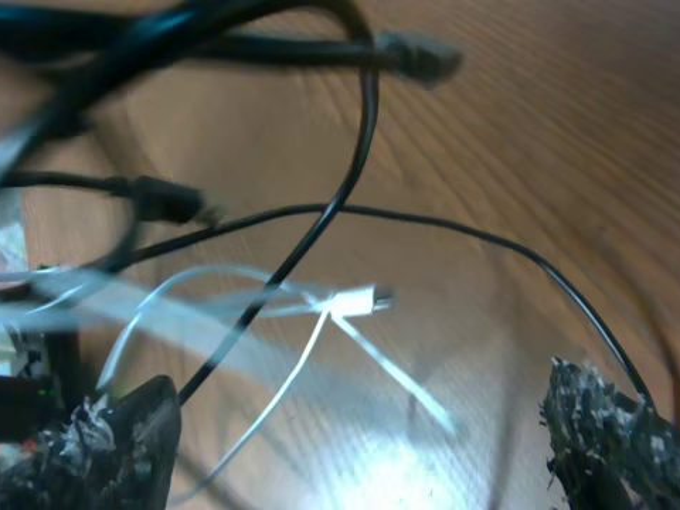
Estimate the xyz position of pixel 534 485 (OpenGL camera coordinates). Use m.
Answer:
(0.098, -0.116, -0.229)

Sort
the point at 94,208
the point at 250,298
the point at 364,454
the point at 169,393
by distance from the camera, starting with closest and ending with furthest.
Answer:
the point at 169,393, the point at 364,454, the point at 250,298, the point at 94,208

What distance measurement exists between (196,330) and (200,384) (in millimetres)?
49

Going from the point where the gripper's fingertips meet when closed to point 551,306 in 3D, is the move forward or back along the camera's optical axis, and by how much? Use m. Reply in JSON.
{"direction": "forward", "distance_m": 0.156}

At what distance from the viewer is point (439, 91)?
0.343m

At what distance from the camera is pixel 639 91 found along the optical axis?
260 mm

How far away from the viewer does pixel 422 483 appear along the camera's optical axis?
26.0 cm

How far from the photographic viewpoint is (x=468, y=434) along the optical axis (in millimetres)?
255

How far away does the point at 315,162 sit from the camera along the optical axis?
0.395 m

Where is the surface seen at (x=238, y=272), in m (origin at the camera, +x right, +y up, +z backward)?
(-0.088, -0.016, -0.405)

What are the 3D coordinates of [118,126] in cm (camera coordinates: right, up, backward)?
(-30.9, 17.9, -64.4)

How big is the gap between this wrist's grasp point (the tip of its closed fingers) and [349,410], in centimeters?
21.8

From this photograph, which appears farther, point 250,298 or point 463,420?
point 250,298

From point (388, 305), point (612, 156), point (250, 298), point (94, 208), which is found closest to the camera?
point (612, 156)

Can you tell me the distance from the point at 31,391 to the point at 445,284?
425 mm

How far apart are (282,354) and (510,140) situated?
0.726 ft

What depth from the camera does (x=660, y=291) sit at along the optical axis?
8.83 inches

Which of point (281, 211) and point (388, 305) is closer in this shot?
point (388, 305)

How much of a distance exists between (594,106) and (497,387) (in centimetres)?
17.7

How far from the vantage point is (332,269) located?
34.7 centimetres

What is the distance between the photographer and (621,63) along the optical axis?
0.271 m

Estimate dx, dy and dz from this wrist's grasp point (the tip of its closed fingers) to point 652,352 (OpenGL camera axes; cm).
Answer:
(15.0, -1.3, -12.4)

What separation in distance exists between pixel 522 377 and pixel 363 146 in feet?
0.686

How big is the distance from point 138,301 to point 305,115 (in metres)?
0.257

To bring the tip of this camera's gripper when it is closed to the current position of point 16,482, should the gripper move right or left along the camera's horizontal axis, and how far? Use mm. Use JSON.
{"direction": "left", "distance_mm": 42}

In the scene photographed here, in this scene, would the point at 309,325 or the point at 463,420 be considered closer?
the point at 463,420

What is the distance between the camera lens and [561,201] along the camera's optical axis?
0.872 ft
